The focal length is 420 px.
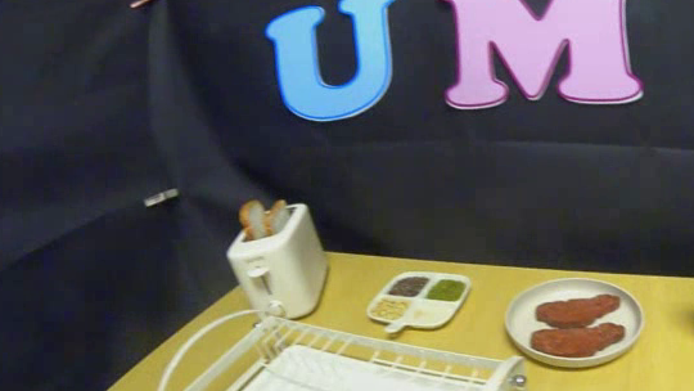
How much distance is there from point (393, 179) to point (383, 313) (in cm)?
33.7

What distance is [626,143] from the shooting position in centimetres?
60.7

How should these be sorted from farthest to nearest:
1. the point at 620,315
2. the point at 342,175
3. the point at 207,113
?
1. the point at 207,113
2. the point at 342,175
3. the point at 620,315

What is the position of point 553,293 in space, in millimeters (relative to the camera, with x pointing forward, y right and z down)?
(577, 314, 174)

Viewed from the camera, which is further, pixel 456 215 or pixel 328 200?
pixel 328 200

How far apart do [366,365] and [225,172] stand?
79.2 cm

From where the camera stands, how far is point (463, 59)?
2.368ft

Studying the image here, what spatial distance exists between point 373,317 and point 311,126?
19.88 inches

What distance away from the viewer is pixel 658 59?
0.533 metres

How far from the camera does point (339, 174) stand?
953 mm

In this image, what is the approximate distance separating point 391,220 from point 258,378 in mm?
489

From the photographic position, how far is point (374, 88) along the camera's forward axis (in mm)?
837

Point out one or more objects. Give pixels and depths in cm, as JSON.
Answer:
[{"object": "white toaster", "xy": [280, 266], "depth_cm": 69.9}, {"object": "divided condiment dish", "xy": [418, 297], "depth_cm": 68.3}]

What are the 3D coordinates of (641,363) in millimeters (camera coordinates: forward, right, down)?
(382, 348, 238)

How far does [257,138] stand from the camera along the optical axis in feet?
3.446

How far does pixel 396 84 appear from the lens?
81.0cm

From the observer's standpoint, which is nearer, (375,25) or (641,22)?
(641,22)

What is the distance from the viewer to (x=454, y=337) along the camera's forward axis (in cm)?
56.4
